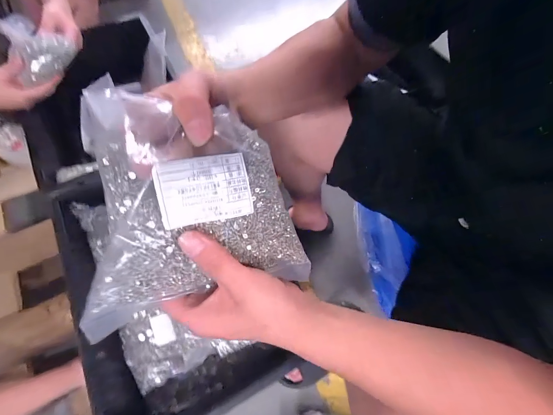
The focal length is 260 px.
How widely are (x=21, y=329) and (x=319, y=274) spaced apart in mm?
708

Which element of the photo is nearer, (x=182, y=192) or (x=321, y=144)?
(x=182, y=192)

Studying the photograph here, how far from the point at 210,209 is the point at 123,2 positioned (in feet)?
4.885

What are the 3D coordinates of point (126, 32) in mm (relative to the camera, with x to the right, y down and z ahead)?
(-427, -495, 732)

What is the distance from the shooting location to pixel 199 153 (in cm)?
18.7

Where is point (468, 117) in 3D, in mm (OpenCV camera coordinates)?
(285, -133, 382)

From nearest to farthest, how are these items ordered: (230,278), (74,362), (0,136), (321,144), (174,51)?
1. (230,278)
2. (321,144)
3. (74,362)
4. (0,136)
5. (174,51)

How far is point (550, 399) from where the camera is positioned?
188 mm

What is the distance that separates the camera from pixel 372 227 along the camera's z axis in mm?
750

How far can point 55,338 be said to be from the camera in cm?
55.5

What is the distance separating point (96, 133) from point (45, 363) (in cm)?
57.2

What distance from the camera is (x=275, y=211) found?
23.2 cm

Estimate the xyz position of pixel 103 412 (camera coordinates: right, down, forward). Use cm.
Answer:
(-27.4, 32.5, 40.9)

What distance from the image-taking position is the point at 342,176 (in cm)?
48.1

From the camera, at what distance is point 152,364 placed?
458 millimetres

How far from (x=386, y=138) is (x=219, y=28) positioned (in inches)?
67.07

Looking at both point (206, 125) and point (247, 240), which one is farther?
point (247, 240)

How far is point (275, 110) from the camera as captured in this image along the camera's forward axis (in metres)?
0.300

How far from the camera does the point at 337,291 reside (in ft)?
2.516

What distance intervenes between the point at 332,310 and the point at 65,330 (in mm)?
629

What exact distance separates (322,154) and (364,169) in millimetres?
101

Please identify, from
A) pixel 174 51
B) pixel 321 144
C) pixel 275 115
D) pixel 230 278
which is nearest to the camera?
pixel 230 278
